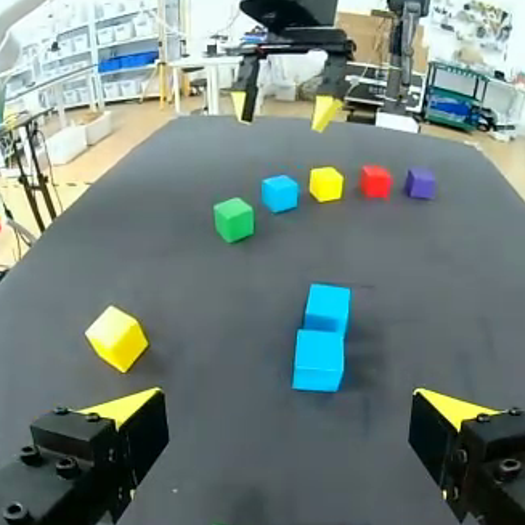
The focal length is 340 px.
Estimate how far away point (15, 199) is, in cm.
187.9
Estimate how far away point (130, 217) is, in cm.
36.2
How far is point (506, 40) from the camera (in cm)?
308.8
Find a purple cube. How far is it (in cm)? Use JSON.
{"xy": [421, 183], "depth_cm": 42.0}
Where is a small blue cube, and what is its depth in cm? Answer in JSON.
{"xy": [317, 350], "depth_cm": 21.1}
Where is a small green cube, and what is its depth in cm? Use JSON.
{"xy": [235, 215], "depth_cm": 31.9}
